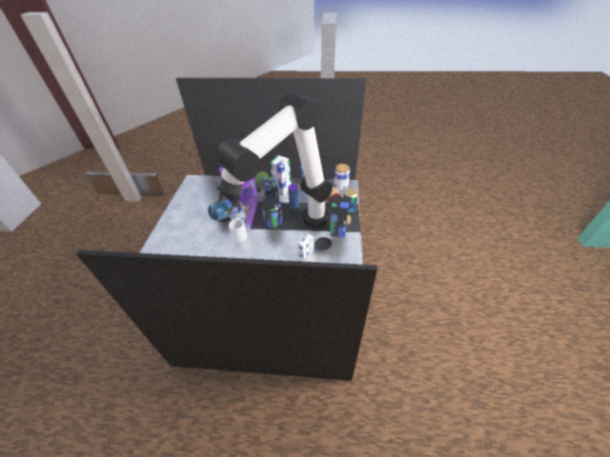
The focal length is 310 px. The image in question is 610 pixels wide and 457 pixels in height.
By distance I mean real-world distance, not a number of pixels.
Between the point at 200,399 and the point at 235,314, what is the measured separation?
2.409 ft

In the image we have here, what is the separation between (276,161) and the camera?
1617mm

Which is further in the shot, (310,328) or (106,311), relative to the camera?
(106,311)

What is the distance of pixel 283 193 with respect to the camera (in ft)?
5.634

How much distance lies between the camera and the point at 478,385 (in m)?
1.703

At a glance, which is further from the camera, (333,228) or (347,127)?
(347,127)

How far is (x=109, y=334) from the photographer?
1.970m

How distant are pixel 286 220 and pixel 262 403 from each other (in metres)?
0.998

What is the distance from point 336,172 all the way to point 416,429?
1381 mm

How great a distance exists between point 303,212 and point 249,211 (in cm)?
29.7

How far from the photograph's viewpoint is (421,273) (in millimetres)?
2247

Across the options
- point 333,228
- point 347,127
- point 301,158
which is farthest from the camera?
point 347,127

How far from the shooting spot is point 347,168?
5.461 feet

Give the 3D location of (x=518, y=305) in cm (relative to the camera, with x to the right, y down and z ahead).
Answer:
(141.2, 50.9, 204.6)

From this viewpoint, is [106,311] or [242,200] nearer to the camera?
[242,200]

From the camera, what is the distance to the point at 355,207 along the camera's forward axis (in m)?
1.598

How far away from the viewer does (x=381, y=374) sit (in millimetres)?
1755

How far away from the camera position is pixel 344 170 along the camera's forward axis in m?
1.646

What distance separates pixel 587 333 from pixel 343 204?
1813 millimetres

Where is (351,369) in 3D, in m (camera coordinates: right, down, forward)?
(0.243, 0.745, 1.624)

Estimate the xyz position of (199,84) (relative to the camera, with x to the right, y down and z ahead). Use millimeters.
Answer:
(-597, -818, 1749)

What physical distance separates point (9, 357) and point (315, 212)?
2082mm

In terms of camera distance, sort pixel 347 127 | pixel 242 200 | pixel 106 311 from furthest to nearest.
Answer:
pixel 106 311 > pixel 347 127 > pixel 242 200
